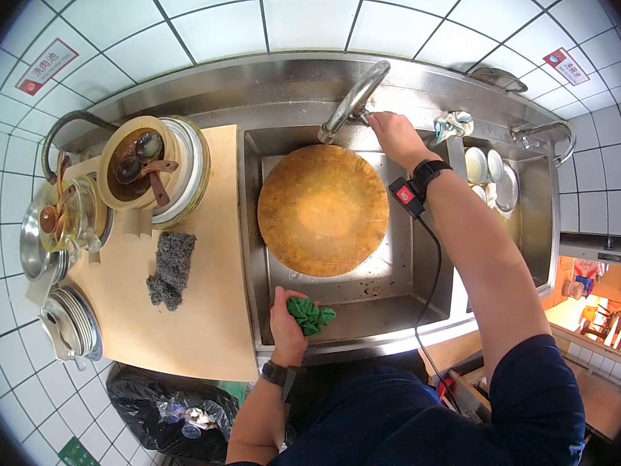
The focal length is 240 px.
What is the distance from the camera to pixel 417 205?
0.352 meters

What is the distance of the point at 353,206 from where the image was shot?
0.647 m

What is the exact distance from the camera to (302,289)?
755 millimetres

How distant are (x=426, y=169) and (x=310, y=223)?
14.40 inches

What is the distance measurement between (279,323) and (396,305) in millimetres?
501

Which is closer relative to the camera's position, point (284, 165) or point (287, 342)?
point (287, 342)

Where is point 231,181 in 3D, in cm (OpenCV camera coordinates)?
(-16.1, -10.4, 46.0)

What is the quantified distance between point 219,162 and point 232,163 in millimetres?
29

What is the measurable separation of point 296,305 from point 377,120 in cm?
36.7

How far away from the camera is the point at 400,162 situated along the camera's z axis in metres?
0.377

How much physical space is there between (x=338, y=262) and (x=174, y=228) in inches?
16.90

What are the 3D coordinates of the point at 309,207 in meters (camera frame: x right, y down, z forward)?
(-0.003, -0.069, 0.640)

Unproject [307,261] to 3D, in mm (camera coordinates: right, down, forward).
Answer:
(-7, 77, 647)

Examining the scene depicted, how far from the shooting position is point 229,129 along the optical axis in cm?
45.4

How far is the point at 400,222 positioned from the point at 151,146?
2.429 feet

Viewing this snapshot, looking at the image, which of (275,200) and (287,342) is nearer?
(287,342)

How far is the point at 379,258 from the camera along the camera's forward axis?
76.8cm

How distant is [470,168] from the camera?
0.593m

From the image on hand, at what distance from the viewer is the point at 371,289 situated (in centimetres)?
75.4

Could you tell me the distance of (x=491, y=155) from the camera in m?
0.611
